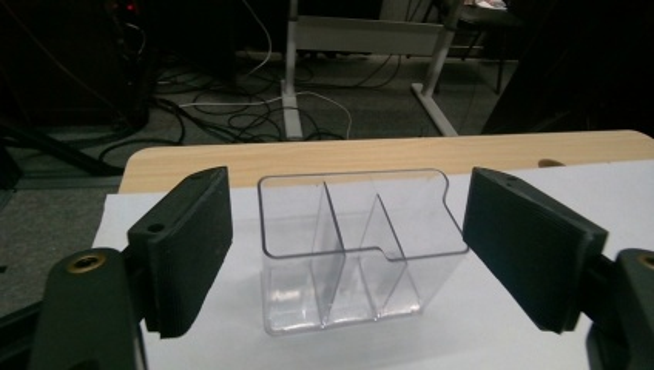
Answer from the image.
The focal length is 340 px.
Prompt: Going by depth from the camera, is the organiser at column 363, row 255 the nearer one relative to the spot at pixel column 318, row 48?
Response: yes

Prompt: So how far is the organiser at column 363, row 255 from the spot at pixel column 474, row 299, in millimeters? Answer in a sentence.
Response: The spot at pixel column 474, row 299 lies at a distance from the organiser at column 363, row 255 of about 153 mm.

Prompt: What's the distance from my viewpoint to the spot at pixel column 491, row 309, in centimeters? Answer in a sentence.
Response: Along the camera's viewing axis, the spot at pixel column 491, row 309 is 27.6 cm out.

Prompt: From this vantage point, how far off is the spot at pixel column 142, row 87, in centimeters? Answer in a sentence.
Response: The spot at pixel column 142, row 87 appears at a camera distance of 136.2 cm.

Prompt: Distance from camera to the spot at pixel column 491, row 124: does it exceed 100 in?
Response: no

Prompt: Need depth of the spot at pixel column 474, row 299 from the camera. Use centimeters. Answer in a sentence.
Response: The estimated depth of the spot at pixel column 474, row 299 from the camera is 28.0 cm.

